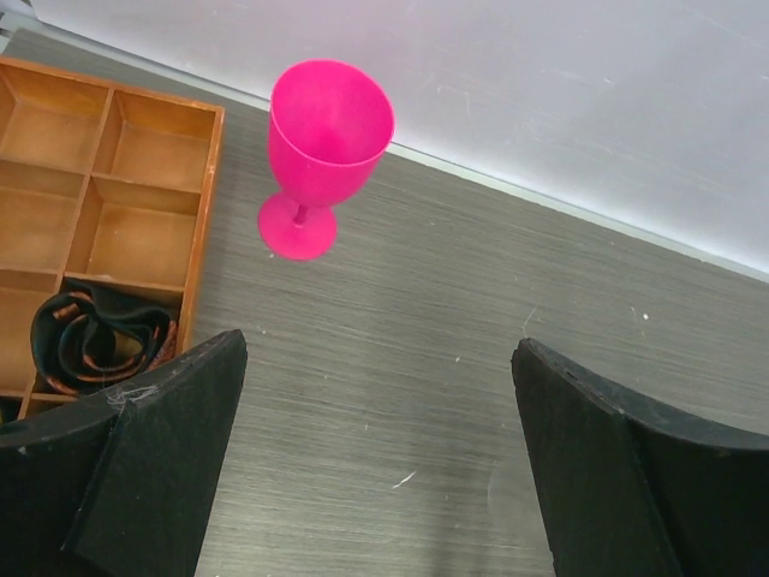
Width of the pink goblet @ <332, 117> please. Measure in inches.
approximately 2.8 in
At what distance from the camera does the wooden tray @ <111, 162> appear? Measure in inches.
approximately 15.8 in
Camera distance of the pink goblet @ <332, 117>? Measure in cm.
approximately 35.9 cm
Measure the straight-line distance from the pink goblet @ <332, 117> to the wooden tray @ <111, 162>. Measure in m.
approximately 0.201 m
